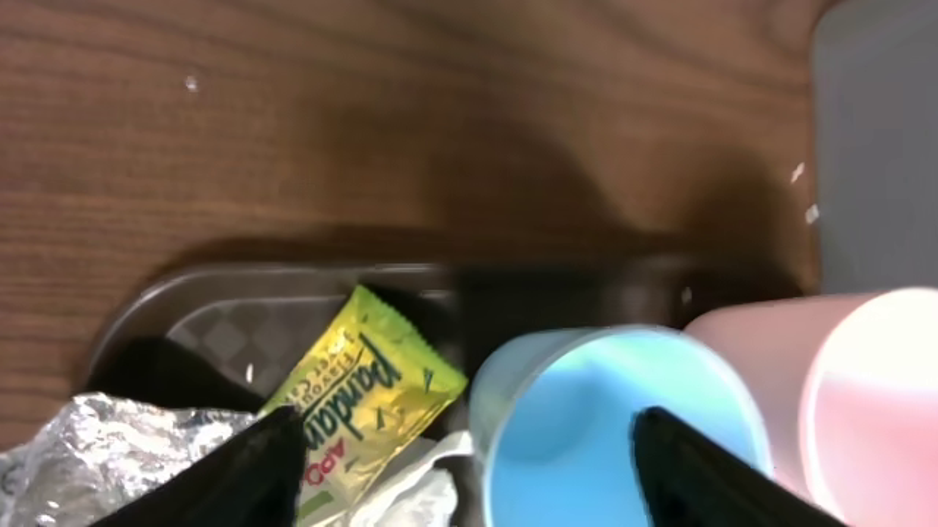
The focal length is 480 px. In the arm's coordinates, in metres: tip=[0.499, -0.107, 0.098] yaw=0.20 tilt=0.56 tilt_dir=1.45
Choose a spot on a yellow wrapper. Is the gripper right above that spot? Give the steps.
Yellow wrapper: pixel (367, 398)
Going straight down, the gripper lands at: (426, 373)
Gap right in the picture ≈ -0.020 m
Gap up in the picture ≈ -0.009 m
Picture right, in the arm's axes = (cos(yaw), sin(yaw)) = (cos(0.20), sin(0.20)) = (0.980, 0.199)
Picture up, in the arm's axes = (-sin(yaw), cos(yaw)) = (-0.199, 0.980)
Move = gap right * picture right + gap up * picture up = -0.020 * (0.980, 0.199) + (-0.009) * (-0.199, 0.980) = (-0.018, -0.013) m
New position = tip + move = (0.499, -0.107) + (-0.018, -0.013) = (0.481, -0.120) m
Length of the move = sqrt((-0.018)^2 + (-0.013)^2) = 0.022 m
Lined up (within 0.02 m)? 0.022 >= 0.02, so no
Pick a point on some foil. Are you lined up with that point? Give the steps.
Foil: pixel (119, 454)
Going straight down, the gripper lands at: (426, 373)
Gap right in the picture ≈ -0.098 m
Gap up in the picture ≈ -0.023 m
Picture right, in the arm's axes = (cos(yaw), sin(yaw)) = (cos(0.20), sin(0.20)) = (0.980, 0.199)
Picture up, in the arm's axes = (-sin(yaw), cos(yaw)) = (-0.199, 0.980)
Move = gap right * picture right + gap up * picture up = -0.098 * (0.980, 0.199) + (-0.023) * (-0.199, 0.980) = (-0.091, -0.042) m
New position = tip + move = (0.499, -0.107) + (-0.091, -0.042) = (0.408, -0.149) m
Length of the move = sqrt((-0.091)^2 + (-0.042)^2) = 0.100 m
Lined up (within 0.02 m)? 0.100 >= 0.02, so no
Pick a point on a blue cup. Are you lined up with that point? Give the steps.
Blue cup: pixel (616, 431)
Going straight down, the gripper lands at: (426, 373)
Gap right in the picture ≈ 0.069 m
Gap up in the picture ≈ -0.020 m
Picture right, in the arm's axes = (cos(yaw), sin(yaw)) = (cos(0.20), sin(0.20)) = (0.980, 0.199)
Picture up, in the arm's axes = (-sin(yaw), cos(yaw)) = (-0.199, 0.980)
Move = gap right * picture right + gap up * picture up = 0.069 * (0.980, 0.199) + (-0.020) * (-0.199, 0.980) = (0.072, -0.006) m
New position = tip + move = (0.499, -0.107) + (0.072, -0.006) = (0.571, -0.113) m
Length of the move = sqrt(0.072^2 + (-0.006)^2) = 0.072 m
Lined up (within 0.02 m)? 0.072 >= 0.02, so no
